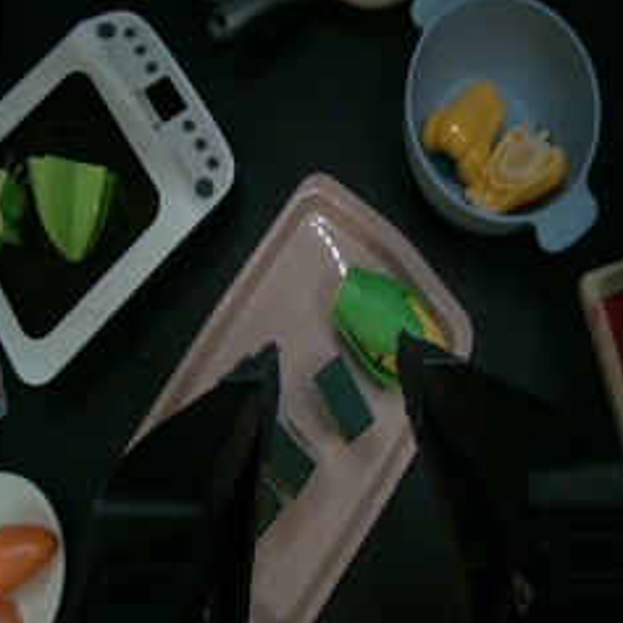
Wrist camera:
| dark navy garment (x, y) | No dark navy garment visible |
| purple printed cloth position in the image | Not visible |
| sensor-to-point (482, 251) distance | 0.294 metres |
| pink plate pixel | (287, 563) |
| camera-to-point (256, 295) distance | 0.299 metres |
